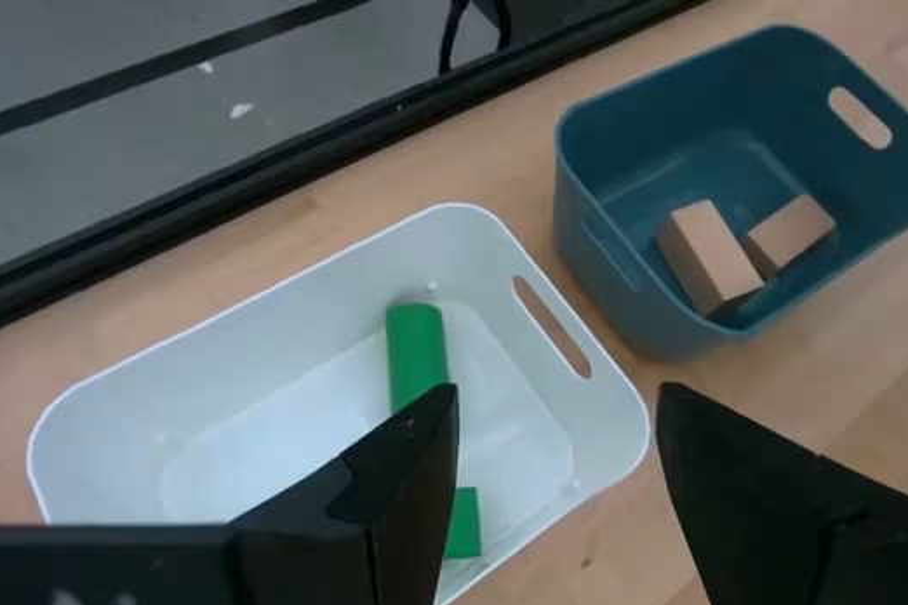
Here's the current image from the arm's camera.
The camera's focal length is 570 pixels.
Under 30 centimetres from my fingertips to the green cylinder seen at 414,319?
yes
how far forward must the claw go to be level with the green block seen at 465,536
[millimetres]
Close to 101 millimetres.
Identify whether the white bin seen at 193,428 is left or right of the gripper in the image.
That's left.
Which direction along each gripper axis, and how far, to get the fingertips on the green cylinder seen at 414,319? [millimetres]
The hand-frame displacement from the fingertips to the green cylinder seen at 414,319 is 56 millimetres to the left, 43 millimetres down and 176 millimetres forward.
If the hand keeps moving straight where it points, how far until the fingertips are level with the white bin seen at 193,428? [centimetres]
Roughly 13.6 centimetres.
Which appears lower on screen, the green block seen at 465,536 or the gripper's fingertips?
In the image, the green block seen at 465,536 appears lower than the gripper's fingertips.
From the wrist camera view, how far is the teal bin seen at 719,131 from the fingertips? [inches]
About 13.6 inches from the teal bin seen at 719,131.
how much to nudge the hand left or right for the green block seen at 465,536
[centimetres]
From here, 2.7 centimetres to the left.
